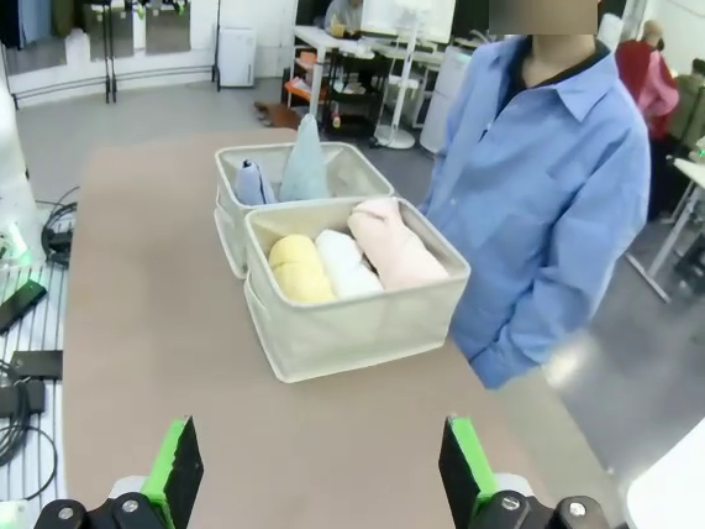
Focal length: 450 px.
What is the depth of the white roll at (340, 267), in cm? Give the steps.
Physical span: about 6.0 cm
Opposite edges: (327, 274), (361, 257)
Span in the image = sqrt((361 - 327)^2 + (274 - 257)^2) = 38 px
Depth = focal length * physical span / span in the image = 450 * 6.0 / 38 = 71.1 cm
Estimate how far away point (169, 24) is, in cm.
355.7
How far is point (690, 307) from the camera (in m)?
2.406
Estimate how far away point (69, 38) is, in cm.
324.1
